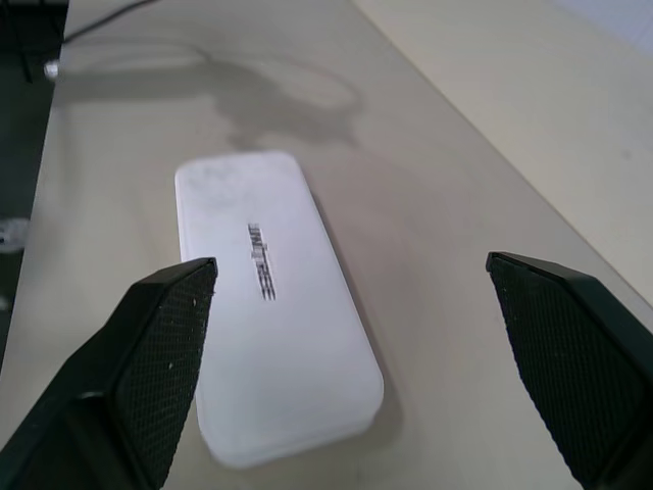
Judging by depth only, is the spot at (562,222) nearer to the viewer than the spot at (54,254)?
No

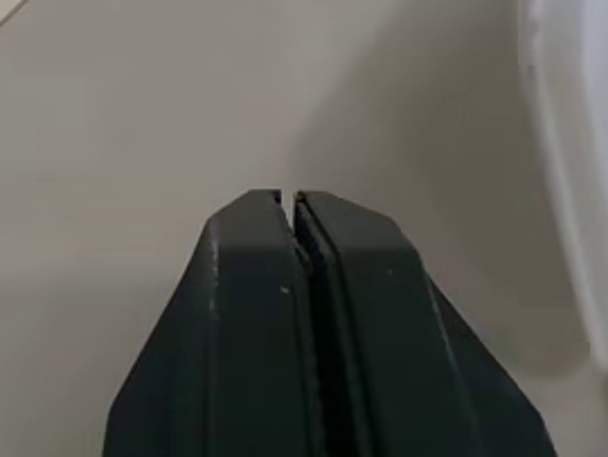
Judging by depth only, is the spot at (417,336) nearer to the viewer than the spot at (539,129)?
Yes

